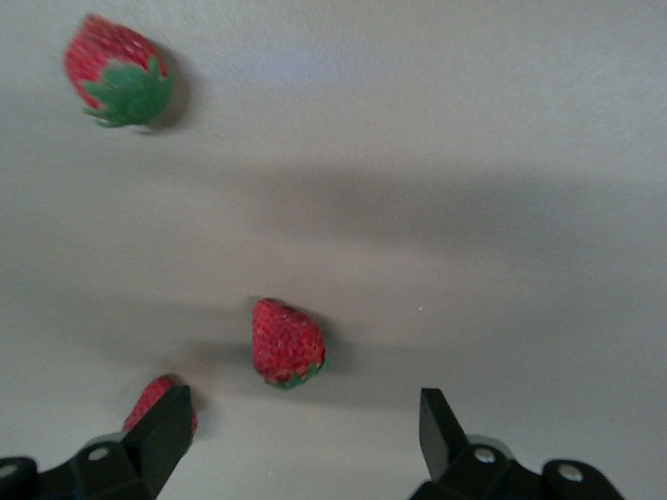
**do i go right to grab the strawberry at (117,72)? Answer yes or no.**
No

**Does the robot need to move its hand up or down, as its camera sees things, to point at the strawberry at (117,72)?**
up

